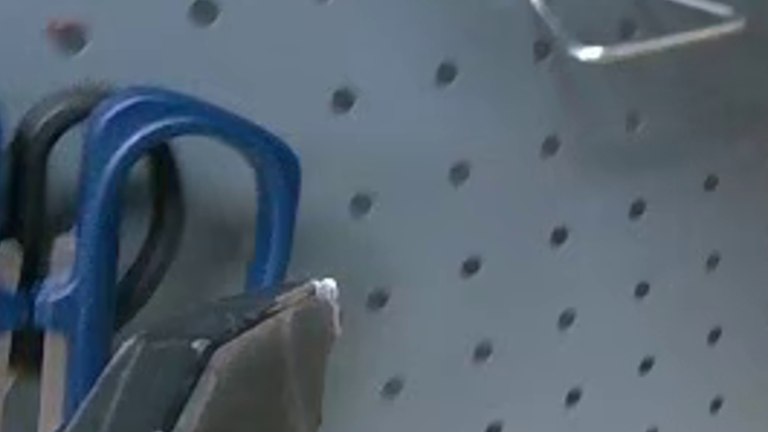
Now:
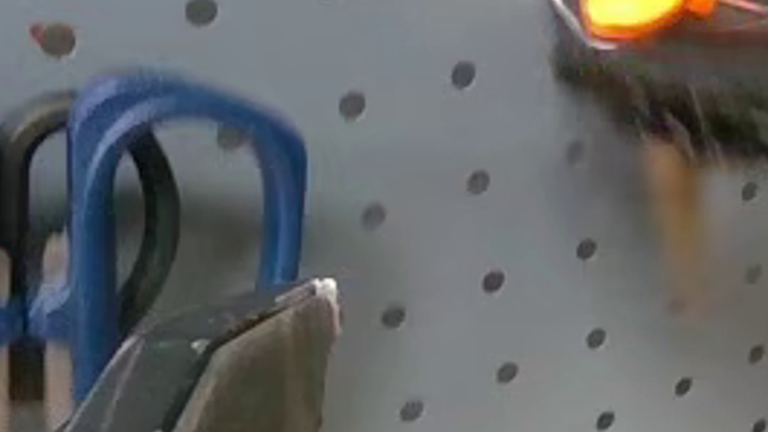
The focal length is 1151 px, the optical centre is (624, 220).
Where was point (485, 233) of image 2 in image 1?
[465, 220]
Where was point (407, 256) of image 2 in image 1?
[391, 242]
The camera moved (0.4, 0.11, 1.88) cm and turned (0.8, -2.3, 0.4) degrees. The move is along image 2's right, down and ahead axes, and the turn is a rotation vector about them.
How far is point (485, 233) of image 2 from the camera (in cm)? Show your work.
Match in image 1: (465, 220)
Lens distortion: small
Without the rotation = (465, 220) rotated by (-0.8, 2.3, -0.4) degrees = (512, 237)
Disparity in x = 512 - 485 = 27 px
Pixels from centre = 512 - 624 = -112 px
Depth = (focal length * move right - pixels from centre * move ahead) / disparity = (1151 * 0.4 - (-112) * 1.88) / 27 = (460.4 - (-210.56)) / 27 = 670.96 / 27 = 24.9 cm
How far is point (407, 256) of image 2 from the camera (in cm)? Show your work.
Match in image 1: (391, 242)
Lens distortion: small
Without the rotation = (391, 242) rotated by (-0.8, 2.3, -0.4) degrees = (439, 259)
Disparity in x = 439 - 407 = 32 px
Pixels from centre = 439 - 624 = -185 px
Depth = (focal length * move right - pixels from centre * move ahead) / disparity = (1151 * 0.4 - (-185) * 1.88) / 32 = (460.4 - (-347.8)) / 32 = 808.2 / 32 = 25.3 cm
